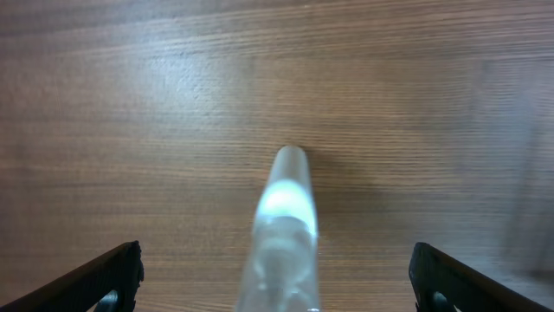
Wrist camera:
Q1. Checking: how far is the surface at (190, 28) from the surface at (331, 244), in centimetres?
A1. ~20.6 centimeters

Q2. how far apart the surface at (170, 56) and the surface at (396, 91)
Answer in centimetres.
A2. ~17.2 centimeters

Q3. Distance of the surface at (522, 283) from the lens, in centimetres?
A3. ~23.6 centimeters

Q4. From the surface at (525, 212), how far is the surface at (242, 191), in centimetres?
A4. ~22.8 centimeters

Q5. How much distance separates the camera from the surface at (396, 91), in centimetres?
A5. ~20.7 centimeters

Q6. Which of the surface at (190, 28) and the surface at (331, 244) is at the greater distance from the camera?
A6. the surface at (331, 244)

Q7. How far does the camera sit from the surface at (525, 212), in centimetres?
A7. ~22.1 centimeters

